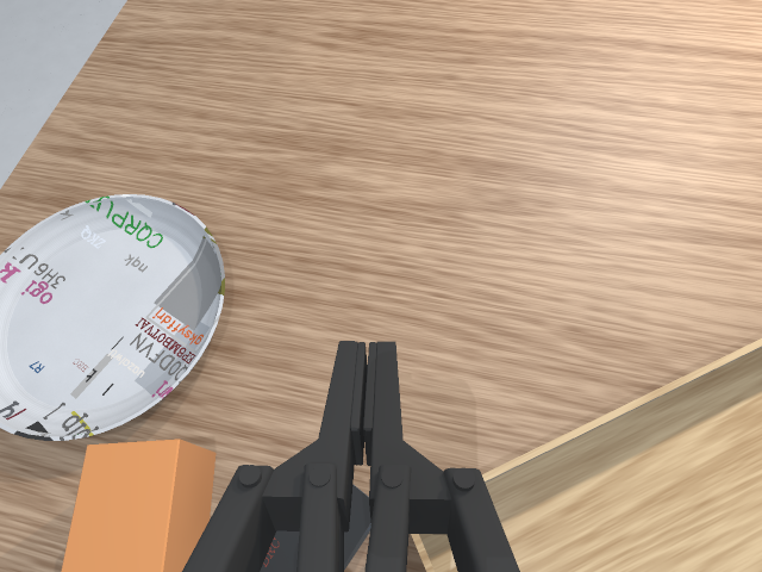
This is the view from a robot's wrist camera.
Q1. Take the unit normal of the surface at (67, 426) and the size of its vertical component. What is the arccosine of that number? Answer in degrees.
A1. 34°

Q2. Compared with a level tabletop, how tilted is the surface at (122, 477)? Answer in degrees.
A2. 0°

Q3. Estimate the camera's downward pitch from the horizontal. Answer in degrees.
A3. 64°

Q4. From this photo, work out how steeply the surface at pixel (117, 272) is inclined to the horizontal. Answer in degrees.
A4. 0°

